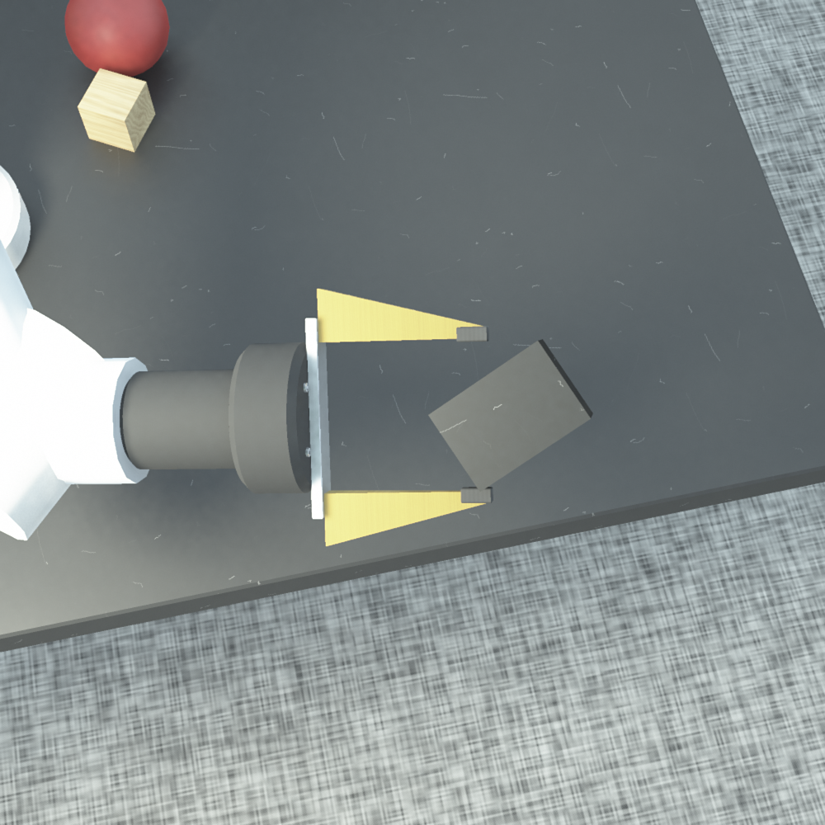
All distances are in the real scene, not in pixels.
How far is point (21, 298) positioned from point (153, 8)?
364 mm

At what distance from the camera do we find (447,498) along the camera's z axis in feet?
2.329

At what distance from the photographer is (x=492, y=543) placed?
35.34 inches

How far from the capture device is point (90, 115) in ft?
3.270

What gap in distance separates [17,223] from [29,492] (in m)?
0.310

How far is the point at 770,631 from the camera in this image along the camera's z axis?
5.647 feet

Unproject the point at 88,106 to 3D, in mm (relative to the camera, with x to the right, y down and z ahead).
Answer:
(-237, -224, 993)

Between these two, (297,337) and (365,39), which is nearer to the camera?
(297,337)

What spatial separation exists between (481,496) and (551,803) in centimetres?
102.9

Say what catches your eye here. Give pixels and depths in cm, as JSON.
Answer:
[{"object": "block", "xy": [511, 415], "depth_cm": 68.7}]

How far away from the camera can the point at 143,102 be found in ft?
3.308

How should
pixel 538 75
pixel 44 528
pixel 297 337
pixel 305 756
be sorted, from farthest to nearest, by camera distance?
pixel 305 756 → pixel 538 75 → pixel 297 337 → pixel 44 528

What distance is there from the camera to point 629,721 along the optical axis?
5.492 feet

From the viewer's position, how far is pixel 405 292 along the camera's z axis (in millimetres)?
966

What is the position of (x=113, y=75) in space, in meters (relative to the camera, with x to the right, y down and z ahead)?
(-0.222, -0.250, 1.005)

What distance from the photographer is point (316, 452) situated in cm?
71.3

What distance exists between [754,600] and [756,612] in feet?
0.054

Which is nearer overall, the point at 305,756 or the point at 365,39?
the point at 365,39
